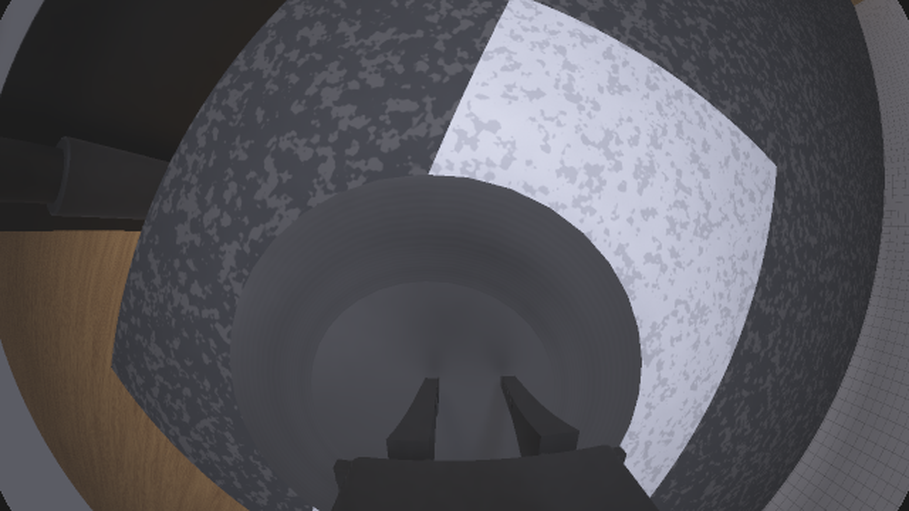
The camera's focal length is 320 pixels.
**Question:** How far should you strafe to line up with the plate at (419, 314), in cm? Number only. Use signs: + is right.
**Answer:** -2.7

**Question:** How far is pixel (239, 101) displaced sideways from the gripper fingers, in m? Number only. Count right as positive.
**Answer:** -0.151

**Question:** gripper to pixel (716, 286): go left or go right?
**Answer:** right

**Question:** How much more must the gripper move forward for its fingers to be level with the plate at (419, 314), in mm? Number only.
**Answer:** 7

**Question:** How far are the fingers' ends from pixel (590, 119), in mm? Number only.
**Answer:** 164

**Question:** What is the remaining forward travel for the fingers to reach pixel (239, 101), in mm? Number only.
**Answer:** 12

